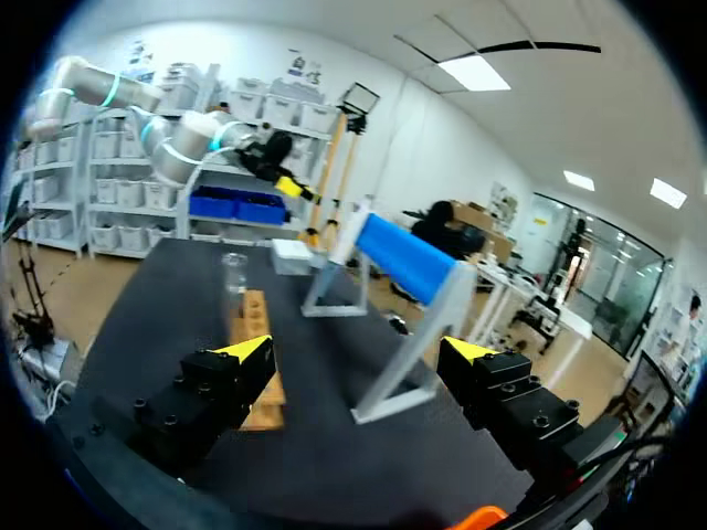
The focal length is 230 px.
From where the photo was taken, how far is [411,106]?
246.0 centimetres

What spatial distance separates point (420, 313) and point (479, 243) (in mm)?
915

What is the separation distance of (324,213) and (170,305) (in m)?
2.269

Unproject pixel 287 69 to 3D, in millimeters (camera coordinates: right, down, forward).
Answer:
(-723, -1943, 1736)

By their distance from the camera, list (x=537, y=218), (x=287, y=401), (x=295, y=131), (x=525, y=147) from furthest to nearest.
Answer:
(x=537, y=218) > (x=525, y=147) > (x=295, y=131) > (x=287, y=401)

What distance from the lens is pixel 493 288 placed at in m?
3.359

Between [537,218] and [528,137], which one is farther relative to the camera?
[537,218]

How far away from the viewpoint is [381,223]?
399mm

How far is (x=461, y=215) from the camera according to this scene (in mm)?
3062

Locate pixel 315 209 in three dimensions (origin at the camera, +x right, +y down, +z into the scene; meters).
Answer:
(-0.360, -0.410, 1.928)

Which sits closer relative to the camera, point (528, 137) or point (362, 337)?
point (362, 337)

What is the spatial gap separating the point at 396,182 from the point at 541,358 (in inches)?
110.98

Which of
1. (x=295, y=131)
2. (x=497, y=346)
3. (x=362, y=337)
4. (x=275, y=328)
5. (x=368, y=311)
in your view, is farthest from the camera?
(x=497, y=346)

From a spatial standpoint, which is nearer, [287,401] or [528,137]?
[287,401]

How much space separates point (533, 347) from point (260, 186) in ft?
11.848

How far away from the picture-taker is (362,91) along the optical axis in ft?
4.837

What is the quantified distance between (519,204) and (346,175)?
4349 millimetres

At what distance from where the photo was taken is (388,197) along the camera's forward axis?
2868 mm

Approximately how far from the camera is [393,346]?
0.503 m

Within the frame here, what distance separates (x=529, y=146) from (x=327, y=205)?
3.483 m

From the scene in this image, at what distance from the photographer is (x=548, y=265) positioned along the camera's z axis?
408.5 cm

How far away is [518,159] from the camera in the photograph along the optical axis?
12.130 ft

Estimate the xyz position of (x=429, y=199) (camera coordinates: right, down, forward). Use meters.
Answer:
(1.015, -0.832, 3.153)
